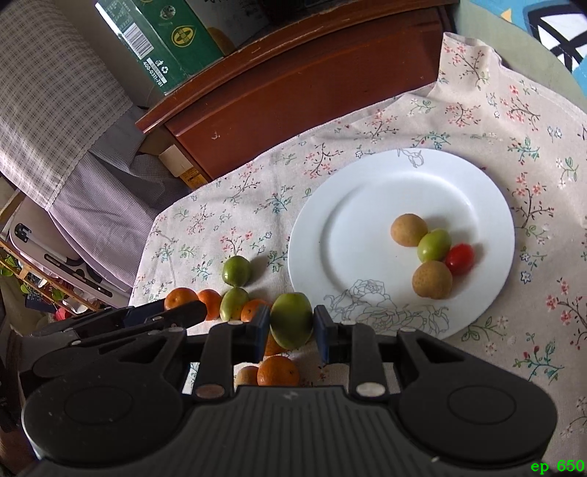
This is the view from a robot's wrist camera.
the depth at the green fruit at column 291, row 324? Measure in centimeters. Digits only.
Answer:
13.8
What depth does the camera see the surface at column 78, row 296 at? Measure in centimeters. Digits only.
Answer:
71.0
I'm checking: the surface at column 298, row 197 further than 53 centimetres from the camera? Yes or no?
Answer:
no
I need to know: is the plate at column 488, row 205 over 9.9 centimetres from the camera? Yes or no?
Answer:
yes
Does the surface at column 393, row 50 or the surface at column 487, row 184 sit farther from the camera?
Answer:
surface at column 393, row 50
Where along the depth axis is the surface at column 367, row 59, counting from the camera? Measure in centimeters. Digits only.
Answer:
28.5
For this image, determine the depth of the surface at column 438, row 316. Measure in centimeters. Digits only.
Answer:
16.4
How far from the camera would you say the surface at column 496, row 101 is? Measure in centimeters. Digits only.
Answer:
21.7
